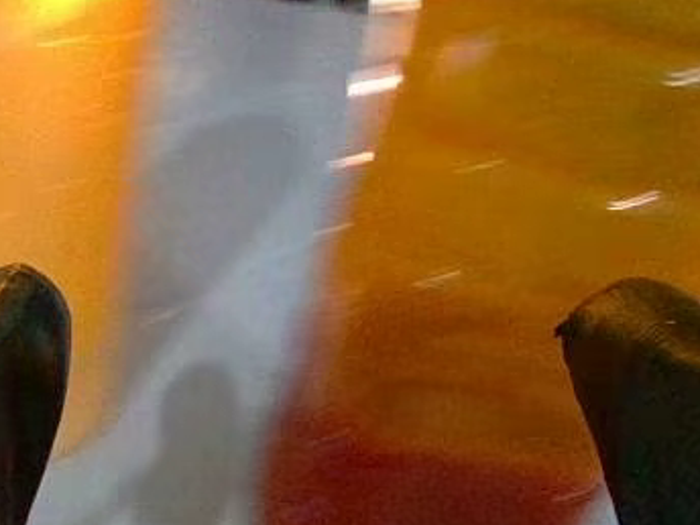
Measured in 3D, the distance from the spot at (62, 98) to the spot at (694, 294) is 10.3cm.
Comparing the spot at (560, 237) and the spot at (627, 389), the more distant object is the spot at (560, 237).
distance from the spot at (627, 389) to the spot at (631, 186) is roughly 3.0cm
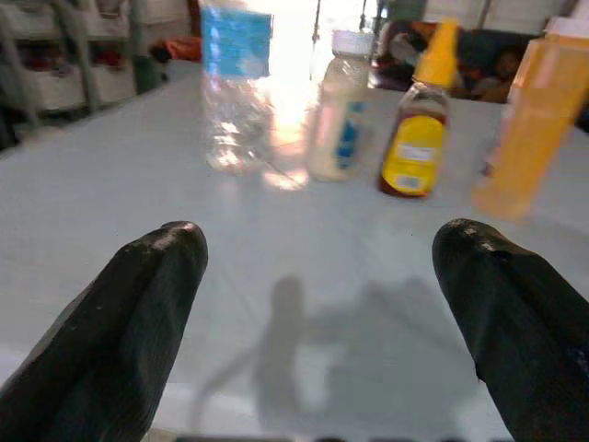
Measured in 3D, the distance from the spot at (70, 285) to the spot at (506, 288) is 23.0cm.
Comparing the spot at (230, 280) and the spot at (520, 293), the more distant object is the spot at (230, 280).
distance from the spot at (520, 293) to the spot at (221, 215) is roughly 25.7cm
